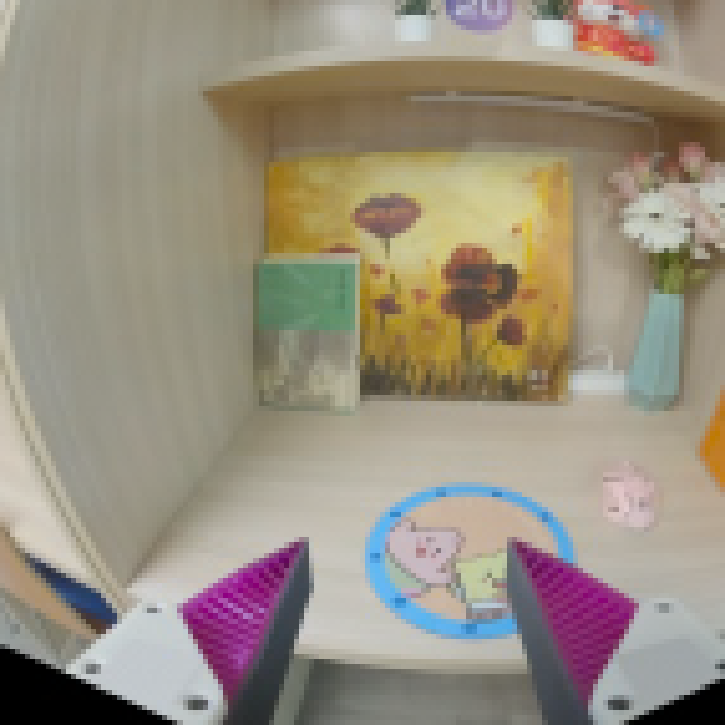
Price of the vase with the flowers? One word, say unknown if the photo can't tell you Unknown
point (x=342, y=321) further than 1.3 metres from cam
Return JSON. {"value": false}
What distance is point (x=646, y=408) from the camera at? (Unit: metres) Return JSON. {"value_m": 0.614}
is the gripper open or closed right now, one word Open
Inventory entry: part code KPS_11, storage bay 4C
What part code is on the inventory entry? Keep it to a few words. KPS_11
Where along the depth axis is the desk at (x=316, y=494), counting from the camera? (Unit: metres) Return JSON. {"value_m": 0.520}
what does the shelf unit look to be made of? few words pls Light wood or wood laminate
